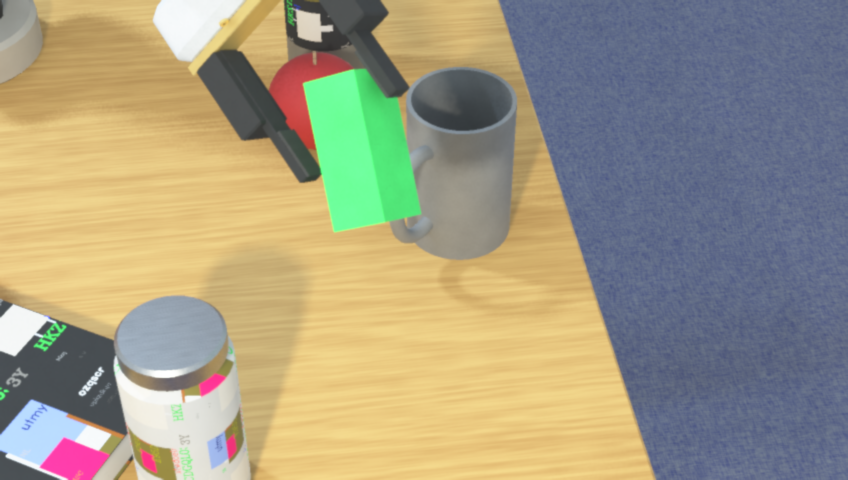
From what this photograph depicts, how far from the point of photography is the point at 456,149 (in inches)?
34.10

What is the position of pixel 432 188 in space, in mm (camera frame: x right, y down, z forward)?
(5, -33, 895)

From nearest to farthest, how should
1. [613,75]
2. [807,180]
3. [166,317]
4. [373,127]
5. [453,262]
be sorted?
[373,127] → [166,317] → [453,262] → [807,180] → [613,75]

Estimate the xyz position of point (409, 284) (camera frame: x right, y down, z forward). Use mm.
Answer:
(-10, 29, 913)

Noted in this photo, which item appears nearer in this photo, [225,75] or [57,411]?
[225,75]

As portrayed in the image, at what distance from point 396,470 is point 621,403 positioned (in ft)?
0.47

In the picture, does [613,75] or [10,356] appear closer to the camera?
[10,356]

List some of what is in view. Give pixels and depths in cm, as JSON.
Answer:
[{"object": "jar", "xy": [181, 391], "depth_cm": 69.7}, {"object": "block", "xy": [361, 151], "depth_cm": 61.4}]

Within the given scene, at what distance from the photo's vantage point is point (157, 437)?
0.72 meters

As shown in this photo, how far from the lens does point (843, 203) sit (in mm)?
2301

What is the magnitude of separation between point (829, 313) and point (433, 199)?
1.37m

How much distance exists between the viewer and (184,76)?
3.549 feet

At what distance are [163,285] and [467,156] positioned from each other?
21.9 cm

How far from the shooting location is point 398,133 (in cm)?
63.3

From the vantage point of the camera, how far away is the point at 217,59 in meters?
0.66

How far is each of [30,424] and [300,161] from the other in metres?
0.27

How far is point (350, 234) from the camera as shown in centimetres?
94.9

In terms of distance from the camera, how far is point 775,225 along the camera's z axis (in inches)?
88.97
